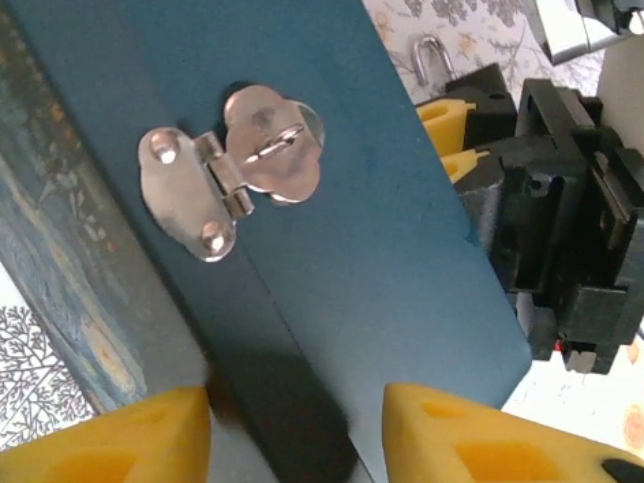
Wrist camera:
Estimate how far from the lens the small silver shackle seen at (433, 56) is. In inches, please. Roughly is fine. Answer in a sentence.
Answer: From where the picture was taken, the small silver shackle seen at (433, 56) is about 13 inches away.
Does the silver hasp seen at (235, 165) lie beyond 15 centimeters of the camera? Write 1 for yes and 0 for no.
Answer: 0
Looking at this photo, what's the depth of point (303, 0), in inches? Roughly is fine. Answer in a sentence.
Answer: Point (303, 0) is at a depth of 4 inches.
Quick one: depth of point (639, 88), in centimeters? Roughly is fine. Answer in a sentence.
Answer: Point (639, 88) appears at a camera distance of 15 centimeters.
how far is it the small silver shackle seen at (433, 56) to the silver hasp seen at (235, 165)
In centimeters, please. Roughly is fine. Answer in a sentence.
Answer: Taking depth into account, the small silver shackle seen at (433, 56) and the silver hasp seen at (235, 165) are 27 centimeters apart.
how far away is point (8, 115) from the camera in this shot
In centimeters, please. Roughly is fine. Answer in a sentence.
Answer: The depth of point (8, 115) is 9 centimeters.
